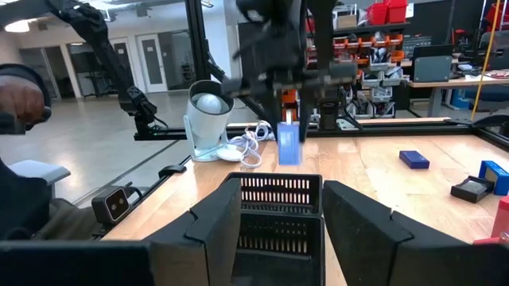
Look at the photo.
Cam-frame fingertip up/down to face the black tray near (280, 257) = down
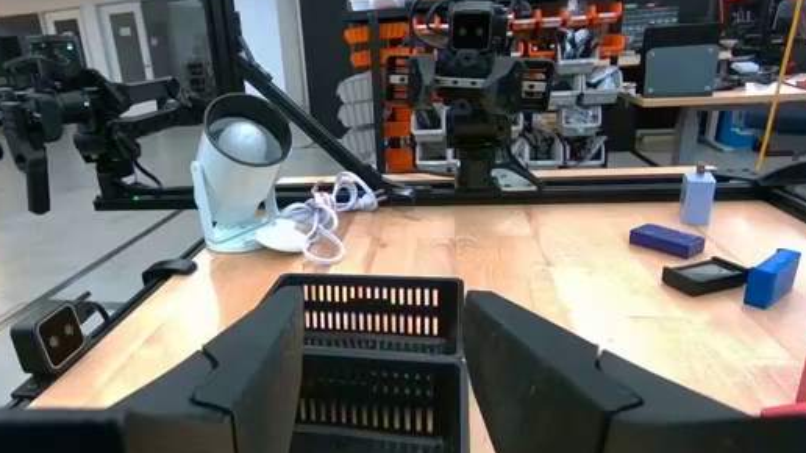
Cam-frame fingertip up/down to face the black tray near (389, 313) = down
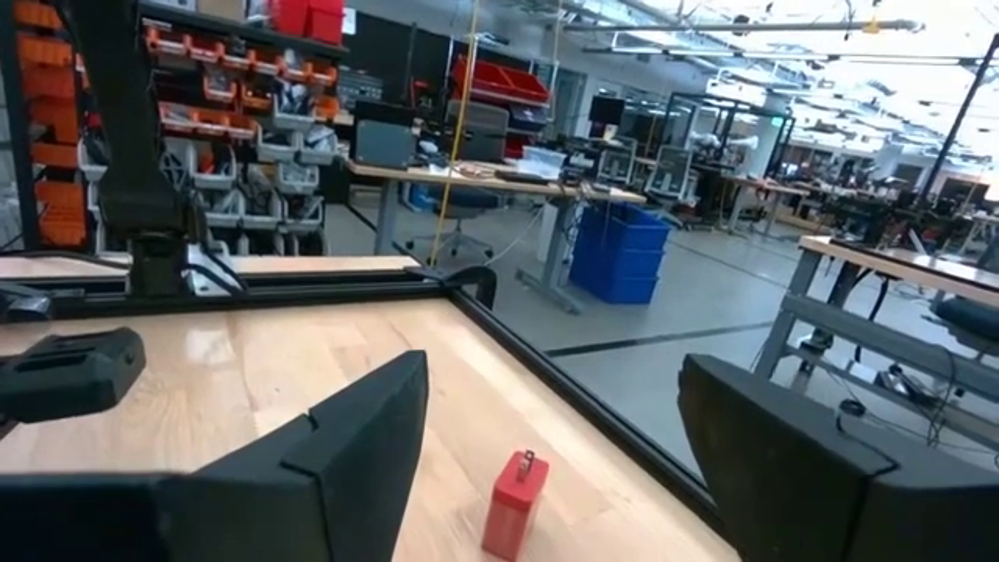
Cam-frame fingertip up/down to face the red block near (522, 478) = down
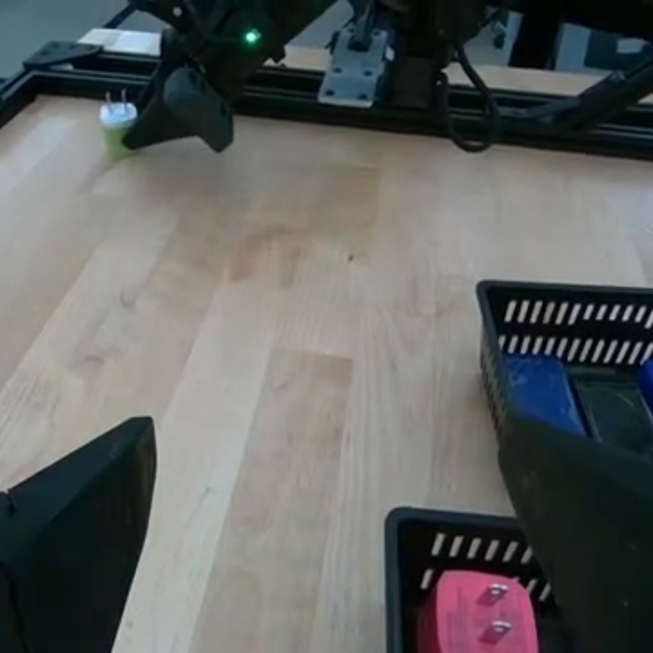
Cam-frame fingertip up/down to face the red charger block near (477, 619) = down
